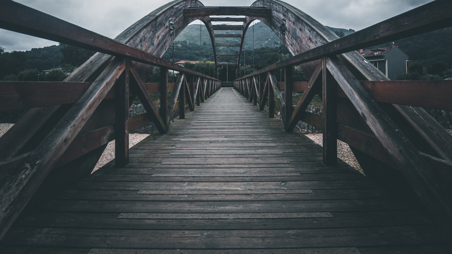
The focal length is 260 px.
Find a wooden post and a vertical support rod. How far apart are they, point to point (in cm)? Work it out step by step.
Wooden post: at (121, 118), depth ~ 273.6 cm
Vertical support rod: at (329, 117), depth ~ 275.4 cm
Offset in the image plane ~ 215.9 cm
Depth offset = 275.4 - 273.6 = 1.8 cm
Straight-line distance = sqrt(offset in the image plane**2 + depth offset**2) = sqrt(215.9**2 + 1.8**2) = 215.9 cm
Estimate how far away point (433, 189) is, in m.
2.04
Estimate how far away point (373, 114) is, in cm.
225.5
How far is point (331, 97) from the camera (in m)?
2.74
